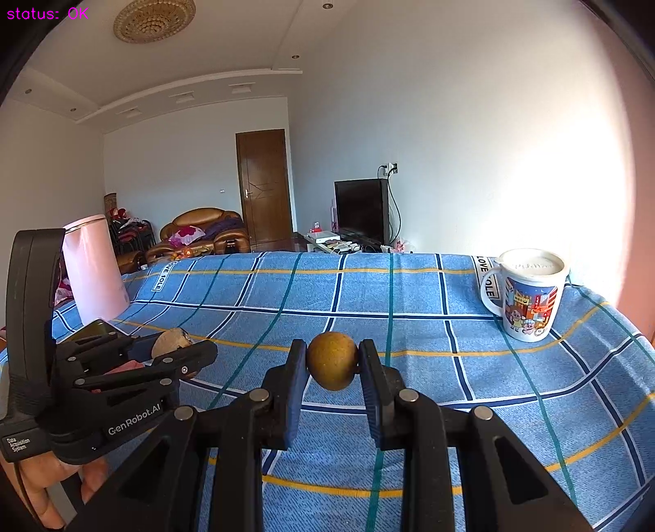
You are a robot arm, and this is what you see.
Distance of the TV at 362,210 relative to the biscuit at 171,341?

173.4 centimeters

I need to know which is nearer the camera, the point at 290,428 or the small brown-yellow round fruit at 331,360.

Closer: the point at 290,428

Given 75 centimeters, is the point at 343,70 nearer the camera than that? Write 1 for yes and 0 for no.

0

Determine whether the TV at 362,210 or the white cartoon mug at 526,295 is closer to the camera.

Pretty sure it's the white cartoon mug.

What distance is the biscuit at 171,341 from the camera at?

It's roughly 15.2 centimeters from the lens.

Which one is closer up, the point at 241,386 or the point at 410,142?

It looks like the point at 241,386 is nearer.

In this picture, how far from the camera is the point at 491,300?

It's roughly 30.7 centimeters from the lens.

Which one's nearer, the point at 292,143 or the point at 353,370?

The point at 353,370 is closest.

